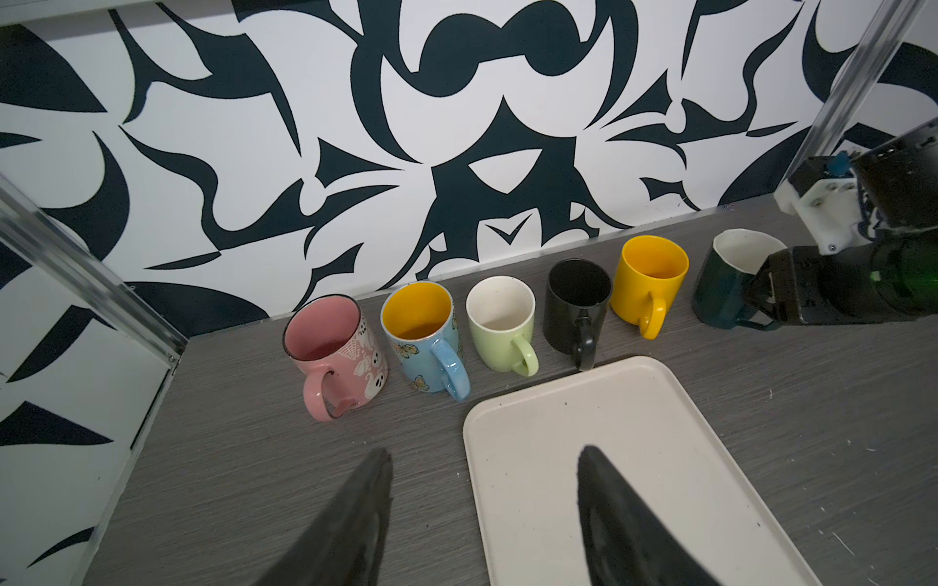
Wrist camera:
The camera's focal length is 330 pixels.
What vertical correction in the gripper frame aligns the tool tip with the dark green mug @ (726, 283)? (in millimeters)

down 98 millimeters

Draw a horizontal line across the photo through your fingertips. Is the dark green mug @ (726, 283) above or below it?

above

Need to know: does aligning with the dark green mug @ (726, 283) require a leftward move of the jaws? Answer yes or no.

no

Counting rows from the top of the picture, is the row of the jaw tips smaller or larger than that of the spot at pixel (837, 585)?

smaller

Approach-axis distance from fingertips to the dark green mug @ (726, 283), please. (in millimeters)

294 millimeters

